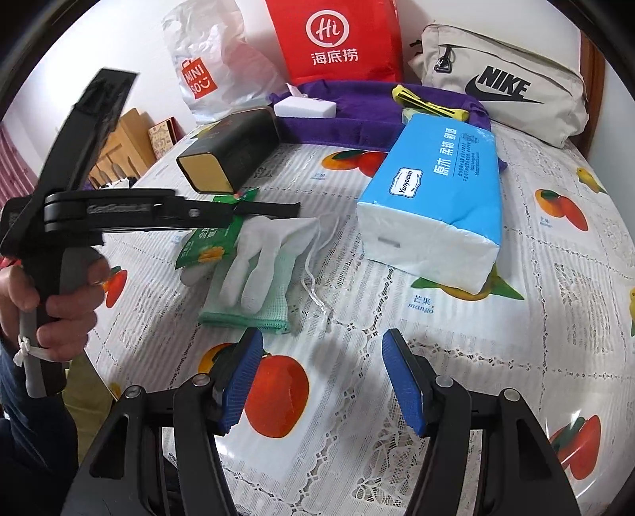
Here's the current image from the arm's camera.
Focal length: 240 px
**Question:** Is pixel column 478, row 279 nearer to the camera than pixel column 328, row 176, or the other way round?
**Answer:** pixel column 478, row 279

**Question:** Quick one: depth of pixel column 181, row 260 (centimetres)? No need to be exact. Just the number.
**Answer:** 18

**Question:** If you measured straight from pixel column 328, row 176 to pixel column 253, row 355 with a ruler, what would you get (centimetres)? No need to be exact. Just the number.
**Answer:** 20

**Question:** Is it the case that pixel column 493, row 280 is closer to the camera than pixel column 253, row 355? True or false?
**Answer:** False.

